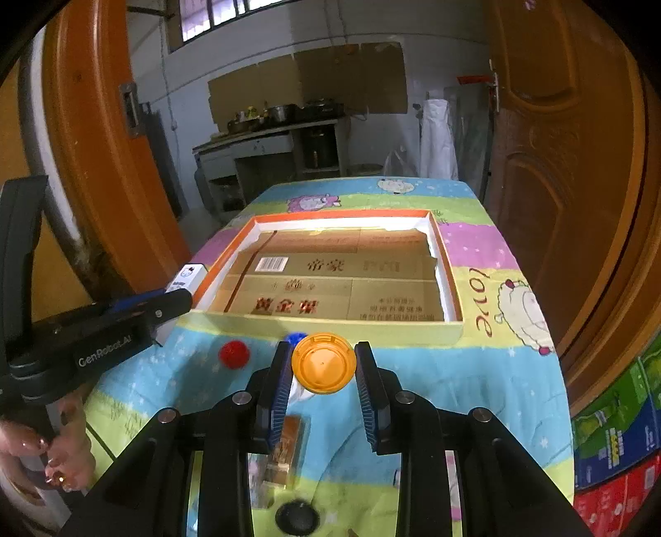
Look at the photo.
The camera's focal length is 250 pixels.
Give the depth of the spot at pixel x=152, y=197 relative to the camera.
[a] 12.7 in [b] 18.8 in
a

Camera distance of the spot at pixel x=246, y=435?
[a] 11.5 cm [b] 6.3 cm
b

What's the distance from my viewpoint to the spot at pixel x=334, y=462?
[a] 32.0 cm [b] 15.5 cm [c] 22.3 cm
b

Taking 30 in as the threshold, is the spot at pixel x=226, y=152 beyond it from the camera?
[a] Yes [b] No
a

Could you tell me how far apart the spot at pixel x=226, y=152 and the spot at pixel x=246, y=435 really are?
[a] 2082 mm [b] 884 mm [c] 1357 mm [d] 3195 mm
a

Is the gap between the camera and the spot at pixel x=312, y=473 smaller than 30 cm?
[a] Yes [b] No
a

